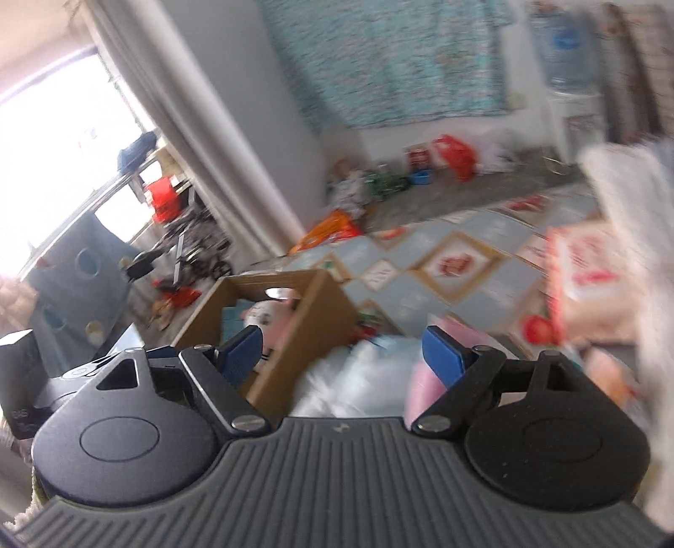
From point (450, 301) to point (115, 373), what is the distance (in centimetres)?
48.4

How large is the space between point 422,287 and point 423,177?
4.584 feet

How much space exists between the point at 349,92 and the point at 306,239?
89.4cm

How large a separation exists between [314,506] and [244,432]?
0.02 m

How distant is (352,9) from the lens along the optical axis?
1.26 metres

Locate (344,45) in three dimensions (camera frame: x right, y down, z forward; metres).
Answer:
(0.007, -1.272, 1.418)

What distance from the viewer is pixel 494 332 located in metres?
0.41

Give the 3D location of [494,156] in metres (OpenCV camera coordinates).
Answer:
(0.801, -0.629, 1.452)

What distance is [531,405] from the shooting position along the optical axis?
5.9cm

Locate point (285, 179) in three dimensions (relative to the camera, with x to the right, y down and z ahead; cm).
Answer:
(-31.4, -52.8, 166.5)

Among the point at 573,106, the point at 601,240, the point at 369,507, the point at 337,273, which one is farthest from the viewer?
the point at 573,106

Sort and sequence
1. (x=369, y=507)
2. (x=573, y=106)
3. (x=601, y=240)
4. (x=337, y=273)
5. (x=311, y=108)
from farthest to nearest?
(x=311, y=108), (x=573, y=106), (x=337, y=273), (x=601, y=240), (x=369, y=507)

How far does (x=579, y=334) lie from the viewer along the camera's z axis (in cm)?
30.2

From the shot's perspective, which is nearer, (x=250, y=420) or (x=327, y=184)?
(x=250, y=420)

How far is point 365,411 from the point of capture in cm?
30.0

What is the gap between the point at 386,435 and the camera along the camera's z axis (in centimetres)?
5.7

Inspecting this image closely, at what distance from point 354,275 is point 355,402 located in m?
0.38

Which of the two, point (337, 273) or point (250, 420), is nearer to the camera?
point (250, 420)

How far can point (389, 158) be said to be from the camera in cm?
173.0

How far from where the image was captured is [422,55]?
1.30m

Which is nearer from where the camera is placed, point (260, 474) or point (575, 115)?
point (260, 474)

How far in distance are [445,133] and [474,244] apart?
1.22m

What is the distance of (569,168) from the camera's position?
1.17 meters
